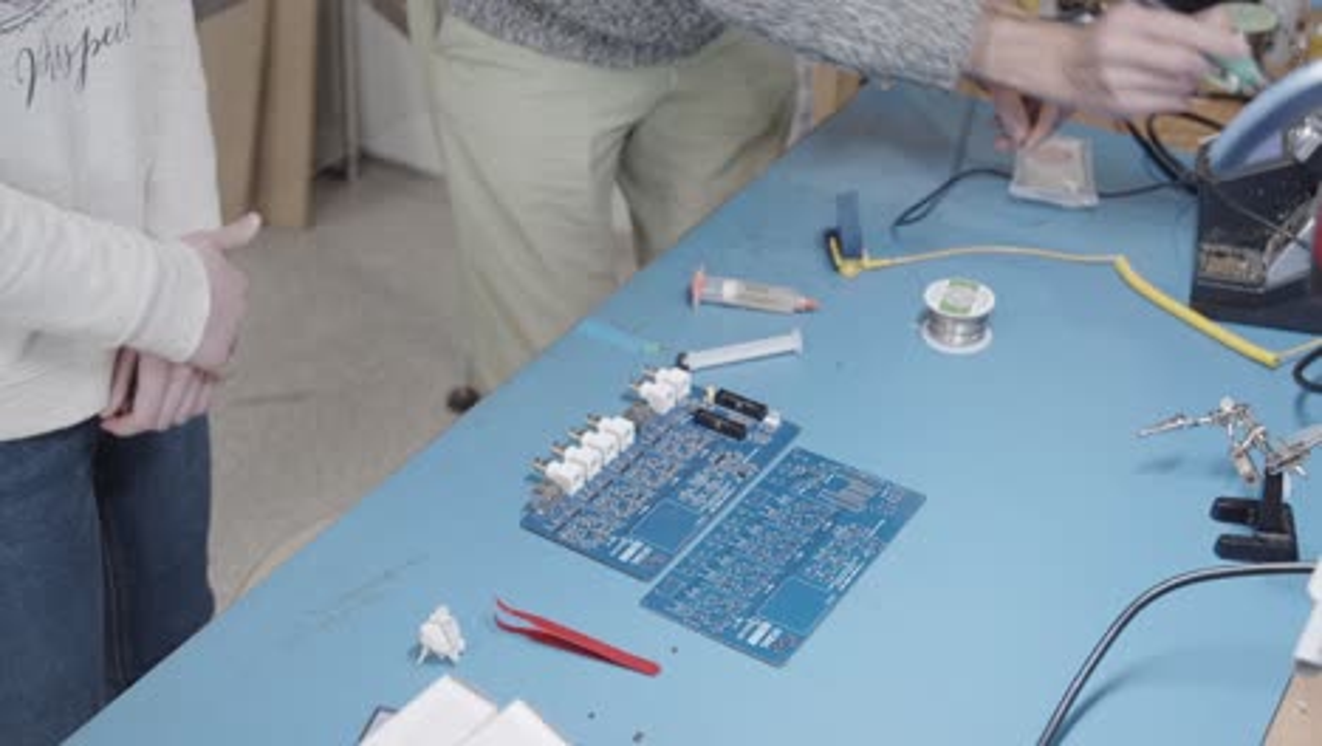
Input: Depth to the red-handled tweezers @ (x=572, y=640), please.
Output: around 1.475 m
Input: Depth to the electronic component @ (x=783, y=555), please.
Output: around 1.539 m
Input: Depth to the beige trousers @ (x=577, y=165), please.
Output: around 2.092 m
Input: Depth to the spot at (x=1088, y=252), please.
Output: around 1.864 m
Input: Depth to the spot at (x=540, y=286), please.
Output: around 2.192 m
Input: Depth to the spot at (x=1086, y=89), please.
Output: around 1.757 m
